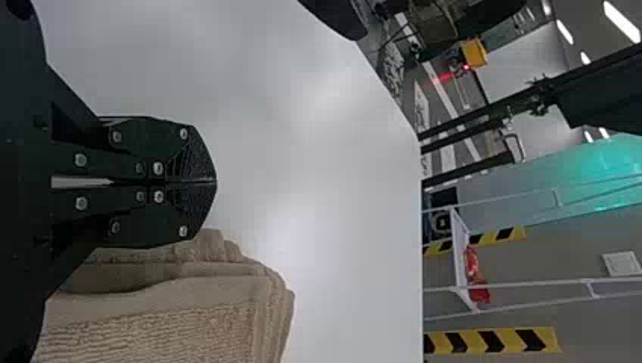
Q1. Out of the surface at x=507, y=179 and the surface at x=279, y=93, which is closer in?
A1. The surface at x=279, y=93

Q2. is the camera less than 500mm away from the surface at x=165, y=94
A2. Yes

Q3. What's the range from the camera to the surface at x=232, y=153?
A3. 289mm

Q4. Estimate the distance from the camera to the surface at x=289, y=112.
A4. 379mm

